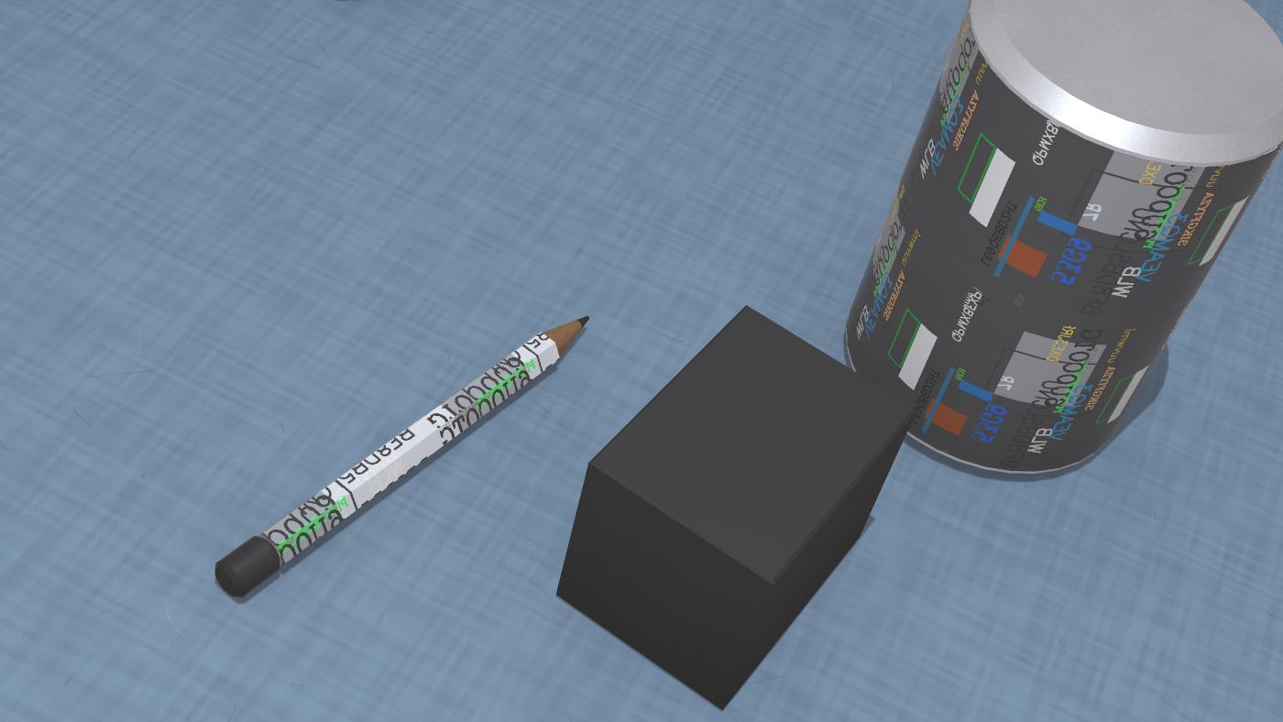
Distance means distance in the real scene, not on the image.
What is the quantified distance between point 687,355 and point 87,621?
0.521 ft

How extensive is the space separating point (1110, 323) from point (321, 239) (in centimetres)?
19.5

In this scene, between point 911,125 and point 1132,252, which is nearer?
point 1132,252

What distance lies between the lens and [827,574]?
39.1 centimetres

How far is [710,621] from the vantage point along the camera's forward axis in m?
0.351

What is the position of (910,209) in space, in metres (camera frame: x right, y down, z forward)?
(0.062, -0.035, 0.399)

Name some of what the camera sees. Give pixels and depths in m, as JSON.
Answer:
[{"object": "can", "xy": [1062, 217], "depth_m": 0.363}]

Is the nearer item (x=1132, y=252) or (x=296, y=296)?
(x=1132, y=252)

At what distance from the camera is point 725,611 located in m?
0.346

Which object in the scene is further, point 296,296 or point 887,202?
point 887,202

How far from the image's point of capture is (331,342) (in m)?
0.417

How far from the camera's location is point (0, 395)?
0.389 m

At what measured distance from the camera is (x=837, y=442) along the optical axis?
0.359 metres

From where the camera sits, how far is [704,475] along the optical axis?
0.346 meters

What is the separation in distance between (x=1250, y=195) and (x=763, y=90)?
0.580 feet

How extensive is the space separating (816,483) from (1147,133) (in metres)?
0.097

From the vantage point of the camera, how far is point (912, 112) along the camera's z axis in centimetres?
51.9

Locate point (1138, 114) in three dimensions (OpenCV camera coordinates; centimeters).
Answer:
(10.1, -5.0, 34.9)
